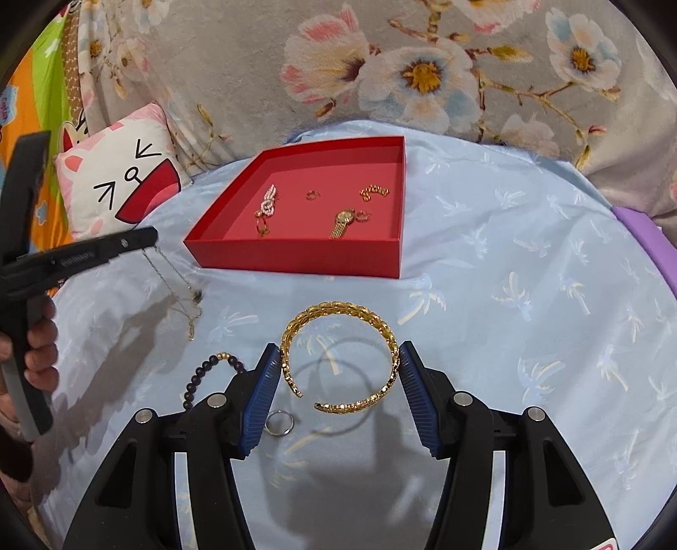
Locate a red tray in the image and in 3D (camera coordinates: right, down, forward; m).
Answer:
(296,256), at (-0.041, -0.026, 0.241)

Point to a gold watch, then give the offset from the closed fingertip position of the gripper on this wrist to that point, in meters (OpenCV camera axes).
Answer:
(342,222), offset (0.002, -0.107, 0.168)

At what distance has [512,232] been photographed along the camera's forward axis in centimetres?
25.6

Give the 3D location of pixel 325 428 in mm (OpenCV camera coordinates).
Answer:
(-10, 93, 150)

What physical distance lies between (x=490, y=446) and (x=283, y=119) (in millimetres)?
590

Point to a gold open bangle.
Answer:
(338, 309)

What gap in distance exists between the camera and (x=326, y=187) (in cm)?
36.4

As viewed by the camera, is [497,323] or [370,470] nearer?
[370,470]

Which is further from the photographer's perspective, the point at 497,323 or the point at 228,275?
the point at 228,275

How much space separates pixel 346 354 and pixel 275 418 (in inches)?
2.75

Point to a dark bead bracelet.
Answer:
(206, 372)

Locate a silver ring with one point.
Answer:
(279, 422)

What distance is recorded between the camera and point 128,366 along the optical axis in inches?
7.76

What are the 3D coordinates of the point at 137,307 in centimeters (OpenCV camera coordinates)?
(-26.2, 3.1, 26.3)

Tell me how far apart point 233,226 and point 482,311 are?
1.072 feet

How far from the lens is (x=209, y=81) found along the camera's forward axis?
384 millimetres

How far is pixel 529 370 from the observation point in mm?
149

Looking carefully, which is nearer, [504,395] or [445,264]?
[504,395]

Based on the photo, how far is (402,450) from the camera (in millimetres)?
132

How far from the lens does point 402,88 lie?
13.88 inches

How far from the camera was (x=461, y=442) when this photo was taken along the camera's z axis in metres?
0.055

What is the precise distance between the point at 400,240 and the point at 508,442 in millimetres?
171
